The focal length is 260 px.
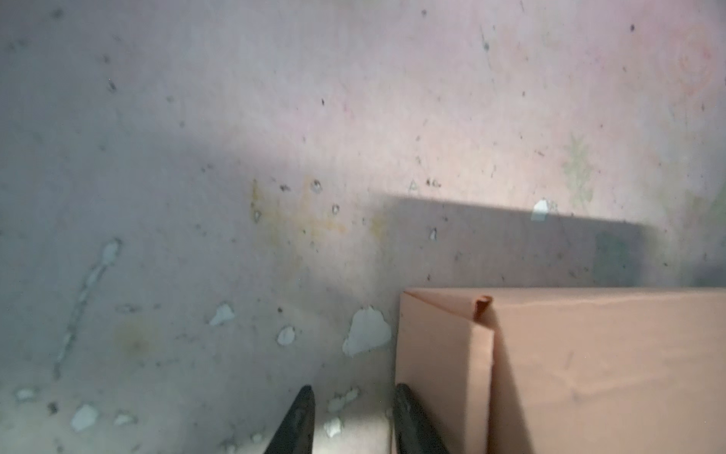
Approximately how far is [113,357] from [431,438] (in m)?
0.100

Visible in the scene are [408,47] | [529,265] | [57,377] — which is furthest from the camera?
[529,265]

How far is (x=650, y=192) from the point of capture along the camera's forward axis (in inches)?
6.24

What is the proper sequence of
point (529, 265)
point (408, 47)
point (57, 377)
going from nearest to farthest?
point (57, 377) < point (408, 47) < point (529, 265)

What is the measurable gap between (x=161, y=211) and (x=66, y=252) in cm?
2.8

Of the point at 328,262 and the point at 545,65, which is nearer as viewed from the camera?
the point at 328,262

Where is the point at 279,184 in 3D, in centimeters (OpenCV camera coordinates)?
(-3.0, -1.4, 9.3)

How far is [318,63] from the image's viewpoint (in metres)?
0.098

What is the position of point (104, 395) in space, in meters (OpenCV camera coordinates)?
(-0.083, 0.050, 0.075)

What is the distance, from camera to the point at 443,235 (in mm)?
114

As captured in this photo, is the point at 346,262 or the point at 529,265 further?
the point at 529,265

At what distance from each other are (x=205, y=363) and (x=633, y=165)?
0.754ft

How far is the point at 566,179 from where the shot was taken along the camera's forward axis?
137mm

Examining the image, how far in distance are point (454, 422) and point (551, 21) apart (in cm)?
16.6

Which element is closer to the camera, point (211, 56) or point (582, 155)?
point (211, 56)

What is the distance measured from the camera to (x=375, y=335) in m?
0.104

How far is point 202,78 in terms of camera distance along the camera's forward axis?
0.086 m

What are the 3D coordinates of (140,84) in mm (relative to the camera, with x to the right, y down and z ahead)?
(-69, -41, 81)

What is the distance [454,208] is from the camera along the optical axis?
0.116m

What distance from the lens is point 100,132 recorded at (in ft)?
0.253

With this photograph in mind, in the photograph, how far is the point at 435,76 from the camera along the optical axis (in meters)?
0.113

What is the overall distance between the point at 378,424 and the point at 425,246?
73mm

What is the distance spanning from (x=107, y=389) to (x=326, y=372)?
0.235 ft
